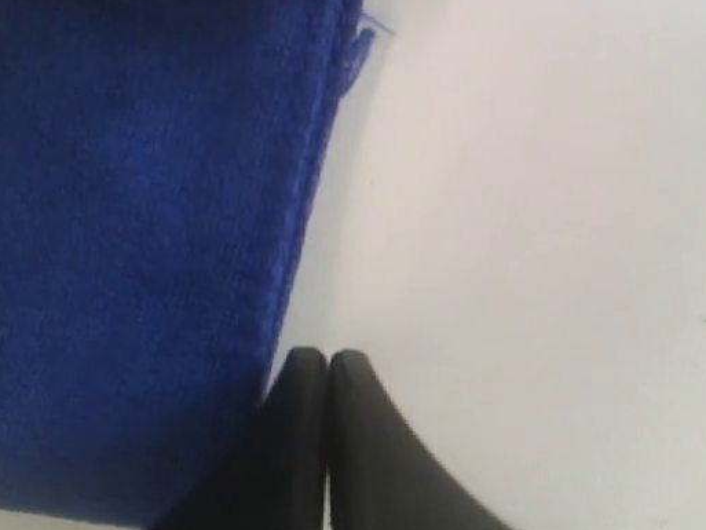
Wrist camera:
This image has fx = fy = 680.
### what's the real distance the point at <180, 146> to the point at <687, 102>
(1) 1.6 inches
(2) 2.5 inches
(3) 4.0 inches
(3)

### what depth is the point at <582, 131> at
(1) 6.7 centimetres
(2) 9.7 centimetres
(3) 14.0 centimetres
(3)

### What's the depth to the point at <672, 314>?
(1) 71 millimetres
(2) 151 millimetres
(2)

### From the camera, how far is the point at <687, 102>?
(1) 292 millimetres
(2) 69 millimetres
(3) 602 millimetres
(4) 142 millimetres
(4)

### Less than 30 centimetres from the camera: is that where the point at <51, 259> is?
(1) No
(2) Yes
(2)

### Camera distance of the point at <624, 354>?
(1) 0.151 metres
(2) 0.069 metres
(1)

